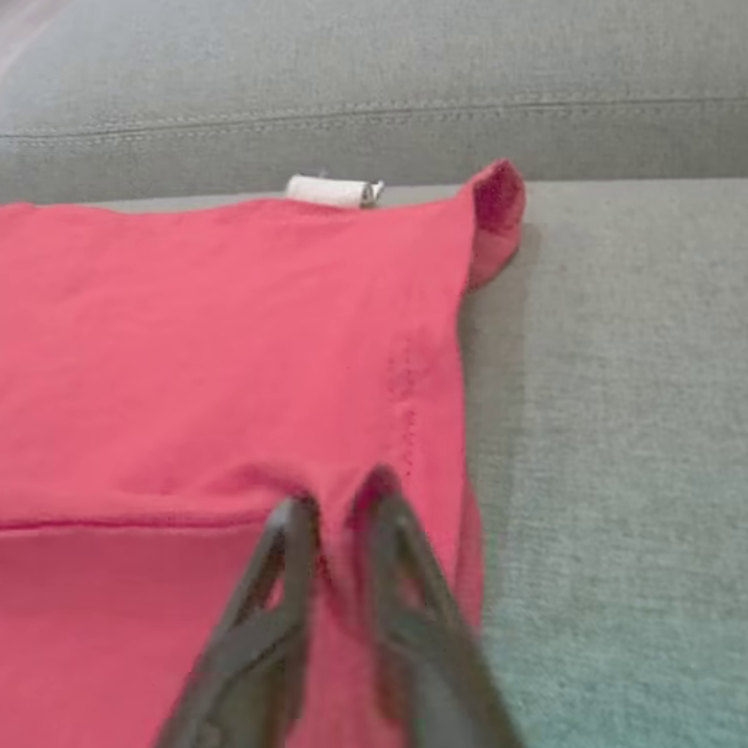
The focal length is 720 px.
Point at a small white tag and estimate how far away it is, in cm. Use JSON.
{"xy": [308, 189], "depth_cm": 23.9}
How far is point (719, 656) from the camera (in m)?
0.120
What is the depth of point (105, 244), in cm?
23.2
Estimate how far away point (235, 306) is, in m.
0.198
